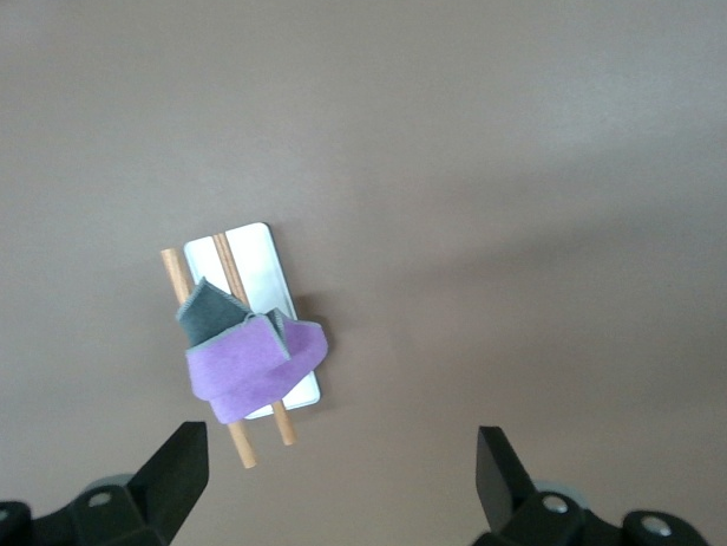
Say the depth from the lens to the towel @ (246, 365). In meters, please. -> 0.451 m
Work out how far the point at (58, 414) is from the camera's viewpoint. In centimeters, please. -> 60.9 cm
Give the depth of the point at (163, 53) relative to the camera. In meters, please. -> 0.530 m
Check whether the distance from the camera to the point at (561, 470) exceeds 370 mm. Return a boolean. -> True
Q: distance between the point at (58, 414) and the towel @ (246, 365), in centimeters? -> 34.4 cm
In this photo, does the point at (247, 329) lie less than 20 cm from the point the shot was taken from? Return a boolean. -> False
